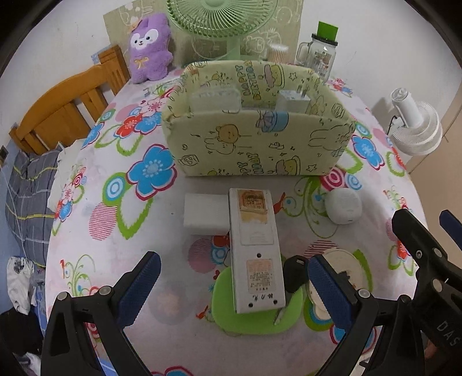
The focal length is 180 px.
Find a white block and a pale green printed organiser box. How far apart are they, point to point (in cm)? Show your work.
White block: pixel (205, 214), depth ≈ 17.6 cm
Pale green printed organiser box: pixel (256, 144), depth ≈ 16.4 cm
Gap across the image ≈ 8.5 cm
Depth gap = 17.6 − 16.4 = 1.2 cm
Total distance = √(gap across the image² + depth gap²) = √(8.5² + 1.2²) = 8.6 cm
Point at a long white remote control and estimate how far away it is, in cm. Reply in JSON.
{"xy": [255, 251], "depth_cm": 15.3}
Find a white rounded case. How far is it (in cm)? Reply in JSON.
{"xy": [343, 205], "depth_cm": 18.6}
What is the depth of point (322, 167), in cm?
19.7
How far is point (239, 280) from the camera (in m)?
0.139
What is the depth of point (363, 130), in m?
0.282
